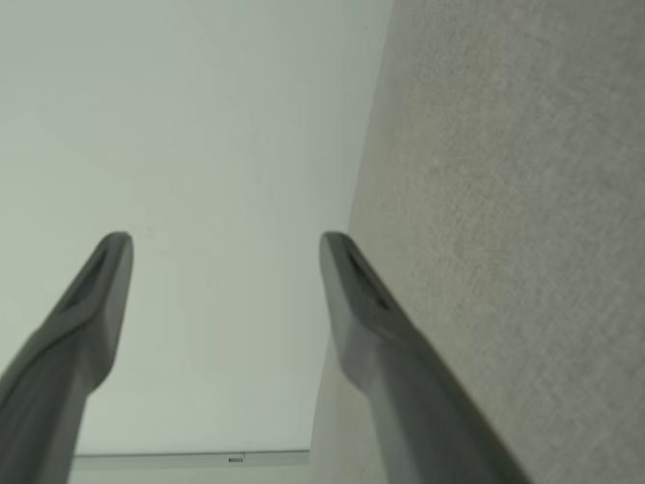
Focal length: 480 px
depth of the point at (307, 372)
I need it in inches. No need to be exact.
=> Looking through the camera, the point at (307, 372) is about 38 in away.
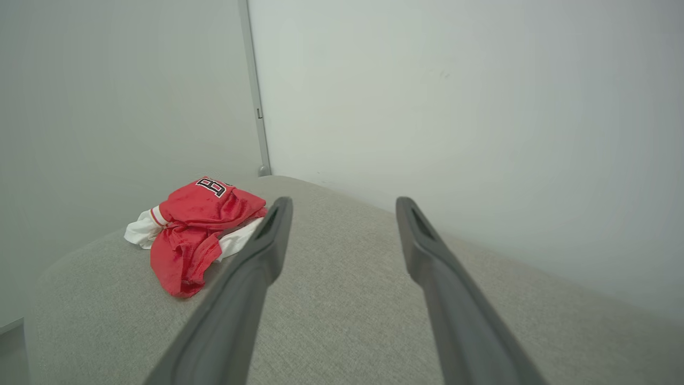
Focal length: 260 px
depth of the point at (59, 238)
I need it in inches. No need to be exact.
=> Looking through the camera, the point at (59, 238) is about 24 in away.
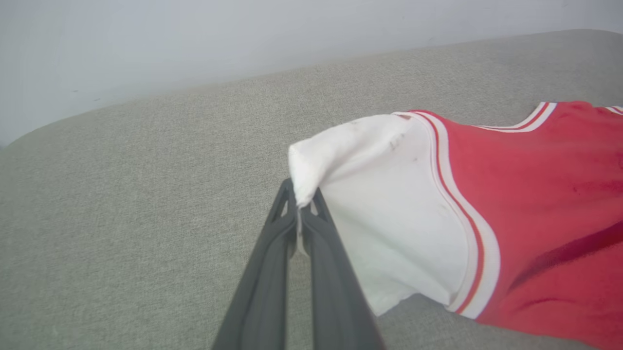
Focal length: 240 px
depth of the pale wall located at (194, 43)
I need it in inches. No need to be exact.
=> Looking through the camera, the pale wall located at (194, 43) is about 17 in away.
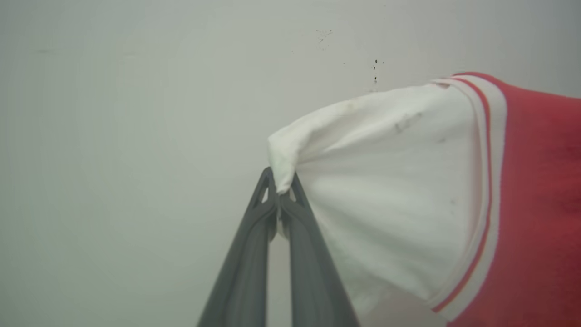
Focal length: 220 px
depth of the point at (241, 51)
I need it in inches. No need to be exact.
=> Looking through the camera, the point at (241, 51) is about 14 in away.
